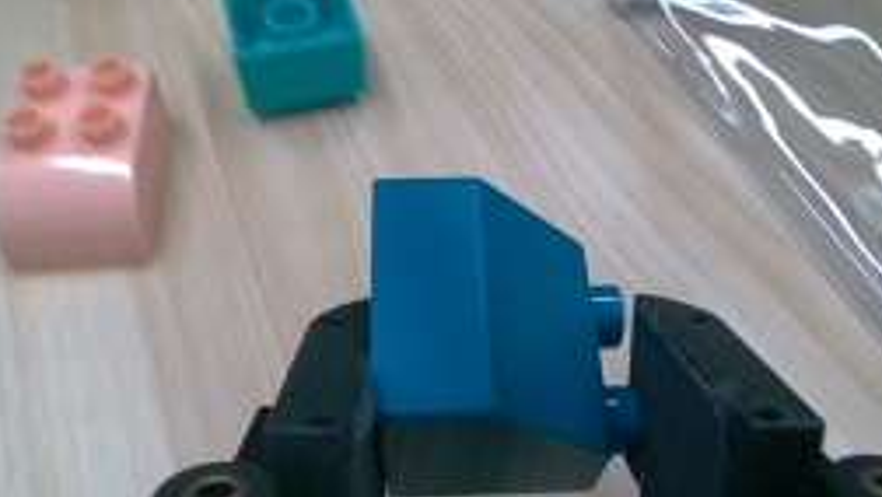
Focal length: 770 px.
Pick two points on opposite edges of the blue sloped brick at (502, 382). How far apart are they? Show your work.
Actual size: about 3.7 cm
Edge pixels: (502, 194), (502, 491)
Size in pixels = 491 - 194 = 297 px
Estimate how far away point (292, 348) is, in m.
0.16
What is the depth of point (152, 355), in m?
0.16
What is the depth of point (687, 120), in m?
0.20
